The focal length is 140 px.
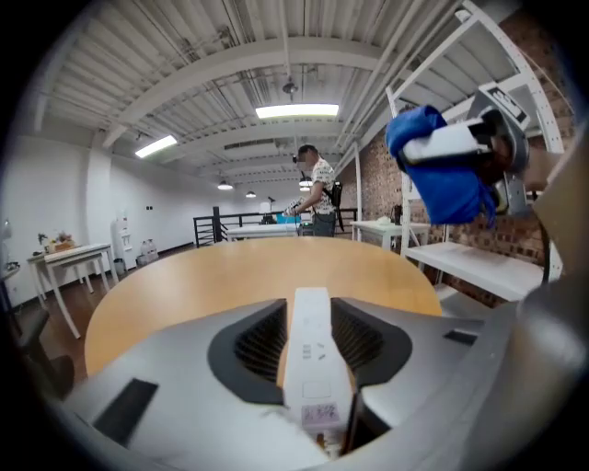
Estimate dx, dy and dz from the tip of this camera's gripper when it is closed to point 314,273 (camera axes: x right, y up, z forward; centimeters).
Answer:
(2.2, -6.1, 26.2)

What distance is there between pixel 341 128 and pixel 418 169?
331.5 centimetres

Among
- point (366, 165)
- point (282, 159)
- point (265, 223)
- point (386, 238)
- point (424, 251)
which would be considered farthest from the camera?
point (282, 159)

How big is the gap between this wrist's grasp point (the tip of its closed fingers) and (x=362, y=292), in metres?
0.204

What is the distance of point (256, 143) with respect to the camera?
2787 millimetres

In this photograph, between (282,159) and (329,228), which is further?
(282,159)

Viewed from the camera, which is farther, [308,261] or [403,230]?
[403,230]

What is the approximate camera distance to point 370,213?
2.872m

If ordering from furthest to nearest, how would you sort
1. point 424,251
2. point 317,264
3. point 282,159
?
1. point 282,159
2. point 424,251
3. point 317,264

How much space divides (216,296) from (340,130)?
11.086 feet

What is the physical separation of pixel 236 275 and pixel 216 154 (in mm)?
4160

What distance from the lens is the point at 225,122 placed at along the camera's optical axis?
6.942 feet

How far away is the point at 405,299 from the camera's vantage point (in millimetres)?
215

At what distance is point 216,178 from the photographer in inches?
173.13

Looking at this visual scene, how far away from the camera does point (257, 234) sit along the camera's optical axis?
1.359 metres

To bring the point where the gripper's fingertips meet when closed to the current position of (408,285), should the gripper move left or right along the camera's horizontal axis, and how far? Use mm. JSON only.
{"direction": "right", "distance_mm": 227}

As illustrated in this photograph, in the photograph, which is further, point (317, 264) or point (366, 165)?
point (366, 165)

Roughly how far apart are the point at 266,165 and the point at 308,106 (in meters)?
2.715

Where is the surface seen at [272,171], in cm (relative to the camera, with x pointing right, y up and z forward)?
(-102.3, 205.0, 440.1)

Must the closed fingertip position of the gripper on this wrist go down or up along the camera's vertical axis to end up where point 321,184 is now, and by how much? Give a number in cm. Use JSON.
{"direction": "up", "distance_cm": 51.5}

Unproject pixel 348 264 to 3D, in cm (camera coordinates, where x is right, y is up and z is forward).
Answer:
(14.2, -10.2, 42.0)

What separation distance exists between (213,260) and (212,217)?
3.149m

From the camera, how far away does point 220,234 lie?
3.575 metres

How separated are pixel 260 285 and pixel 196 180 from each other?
5.098 m

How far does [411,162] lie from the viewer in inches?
4.09

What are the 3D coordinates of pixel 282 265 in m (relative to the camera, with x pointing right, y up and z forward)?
(-0.066, -0.109, 0.442)

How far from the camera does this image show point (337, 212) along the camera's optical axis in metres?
1.454
